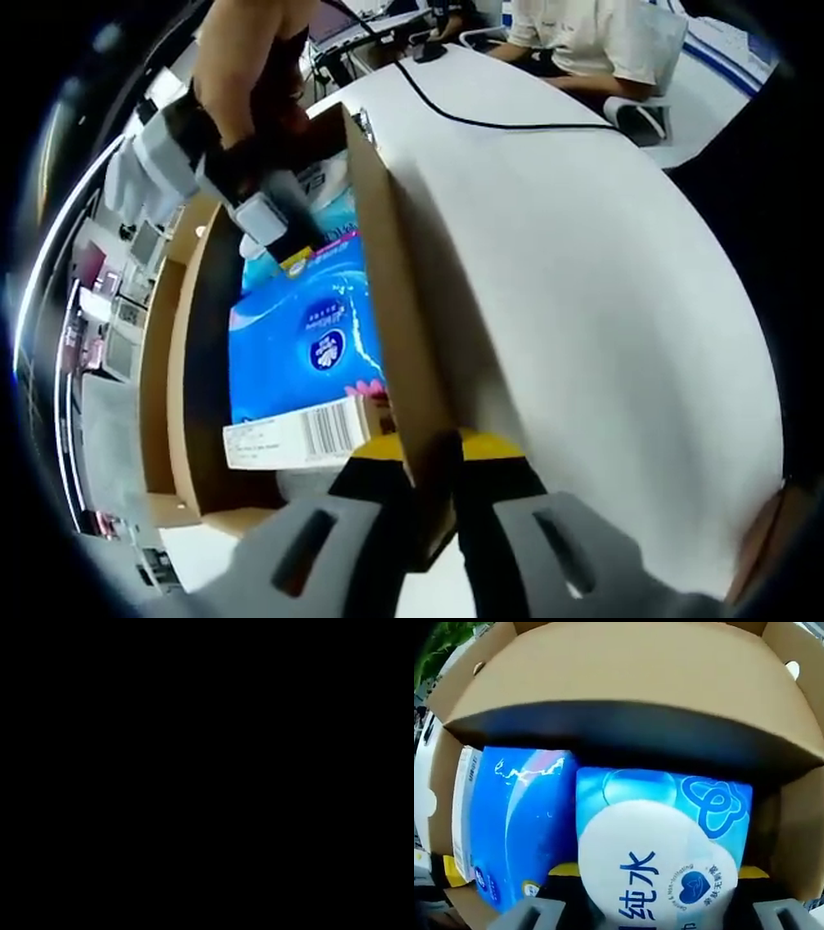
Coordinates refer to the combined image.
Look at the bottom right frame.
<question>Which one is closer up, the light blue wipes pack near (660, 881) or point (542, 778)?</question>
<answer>light blue wipes pack near (660, 881)</answer>
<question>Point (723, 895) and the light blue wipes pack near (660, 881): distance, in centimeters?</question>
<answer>3.6</answer>
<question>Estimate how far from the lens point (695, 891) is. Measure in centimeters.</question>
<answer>6.1</answer>
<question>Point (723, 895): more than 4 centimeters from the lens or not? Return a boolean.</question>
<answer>True</answer>
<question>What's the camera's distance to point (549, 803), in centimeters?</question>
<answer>9.4</answer>
